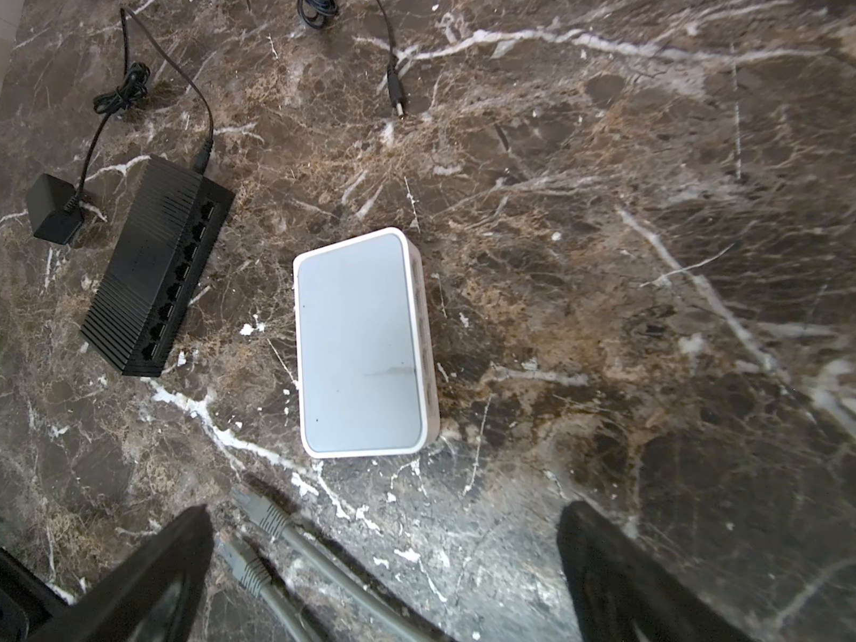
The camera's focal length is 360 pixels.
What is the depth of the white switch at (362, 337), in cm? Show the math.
True size ~ 10.3 cm
Edges: (356, 237), (371, 456)
Size in the image = sqrt((371 - 356)**2 + (456 - 237)**2) = 220 px
Distance = focal length * true size / size in the image = 360 * 10.3 / 220 = 16.9 cm
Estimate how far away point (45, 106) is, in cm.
41.2
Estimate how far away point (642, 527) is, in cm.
14.3
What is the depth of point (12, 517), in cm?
32.4
